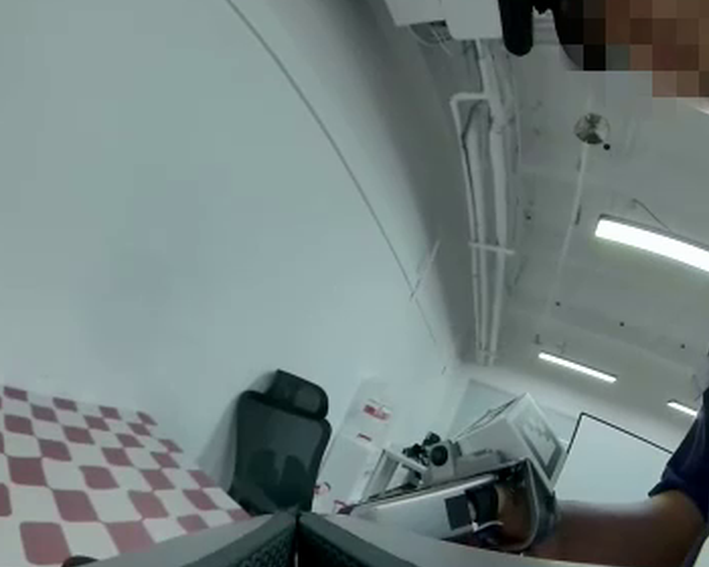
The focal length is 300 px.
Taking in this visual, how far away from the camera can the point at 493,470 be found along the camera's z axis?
0.591 feet

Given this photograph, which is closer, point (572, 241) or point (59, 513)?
point (59, 513)

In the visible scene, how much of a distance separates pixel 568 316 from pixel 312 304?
446.3cm

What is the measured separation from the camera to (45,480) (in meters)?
0.271

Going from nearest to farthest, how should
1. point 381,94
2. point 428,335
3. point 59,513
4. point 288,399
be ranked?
point 59,513 → point 288,399 → point 381,94 → point 428,335

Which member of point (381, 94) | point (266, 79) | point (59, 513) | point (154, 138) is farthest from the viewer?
point (381, 94)

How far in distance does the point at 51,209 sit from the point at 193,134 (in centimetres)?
48.2

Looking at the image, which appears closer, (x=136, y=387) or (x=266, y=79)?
(x=136, y=387)

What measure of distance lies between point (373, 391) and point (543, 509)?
2066mm

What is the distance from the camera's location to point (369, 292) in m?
1.983

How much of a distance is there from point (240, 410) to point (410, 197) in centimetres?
178.6

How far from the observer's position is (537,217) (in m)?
3.381

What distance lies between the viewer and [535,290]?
14.418ft

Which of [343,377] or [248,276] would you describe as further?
[343,377]

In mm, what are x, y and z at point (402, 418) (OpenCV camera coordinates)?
(563, 1451, 3159)

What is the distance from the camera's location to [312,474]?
122.2 centimetres

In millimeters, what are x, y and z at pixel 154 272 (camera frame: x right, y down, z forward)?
(-598, -59, 821)

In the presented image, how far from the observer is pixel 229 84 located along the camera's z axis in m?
0.951

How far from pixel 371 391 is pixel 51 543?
6.775 ft

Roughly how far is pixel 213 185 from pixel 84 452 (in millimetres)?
879

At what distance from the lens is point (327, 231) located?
1526 millimetres

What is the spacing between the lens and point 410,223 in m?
2.289

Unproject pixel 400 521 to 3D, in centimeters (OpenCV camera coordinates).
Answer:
(3.4, 14.3, 15.3)
